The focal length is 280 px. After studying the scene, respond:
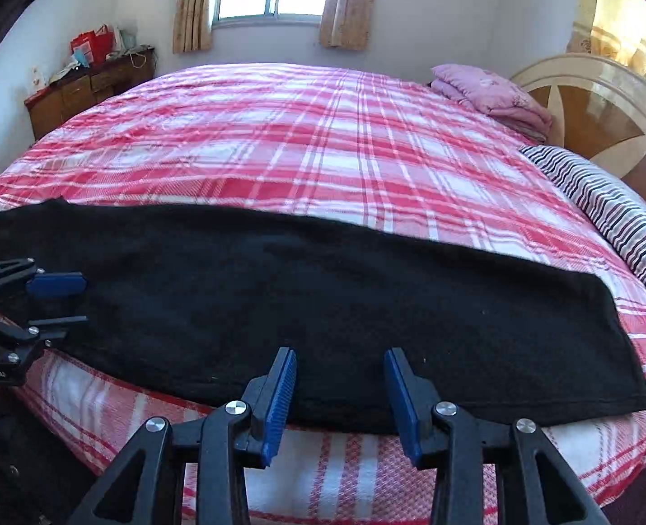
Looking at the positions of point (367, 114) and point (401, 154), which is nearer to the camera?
point (401, 154)

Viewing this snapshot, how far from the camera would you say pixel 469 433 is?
0.057 meters

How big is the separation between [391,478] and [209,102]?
0.710 metres

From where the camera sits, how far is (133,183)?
0.917 feet

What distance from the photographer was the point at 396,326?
138 mm

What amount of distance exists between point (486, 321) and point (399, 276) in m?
0.061

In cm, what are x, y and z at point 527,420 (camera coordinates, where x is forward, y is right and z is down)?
(5.7, 6.2, 4.7)

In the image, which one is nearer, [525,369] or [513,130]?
[525,369]

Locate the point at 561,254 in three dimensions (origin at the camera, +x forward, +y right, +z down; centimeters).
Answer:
(22.0, 26.0, -1.5)

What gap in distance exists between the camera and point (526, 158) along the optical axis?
55.1 centimetres

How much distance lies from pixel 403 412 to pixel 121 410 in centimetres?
15.4

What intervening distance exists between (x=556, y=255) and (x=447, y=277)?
17.8cm

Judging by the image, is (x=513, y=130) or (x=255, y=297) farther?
(x=513, y=130)

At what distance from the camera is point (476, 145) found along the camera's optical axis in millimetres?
511

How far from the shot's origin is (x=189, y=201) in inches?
9.93

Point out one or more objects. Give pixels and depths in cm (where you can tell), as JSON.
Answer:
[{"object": "wooden cabinet", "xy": [87, 88]}, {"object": "red plaid cover", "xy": [317, 142], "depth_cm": 38.0}]

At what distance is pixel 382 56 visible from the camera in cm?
168.4

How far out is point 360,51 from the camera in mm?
1684
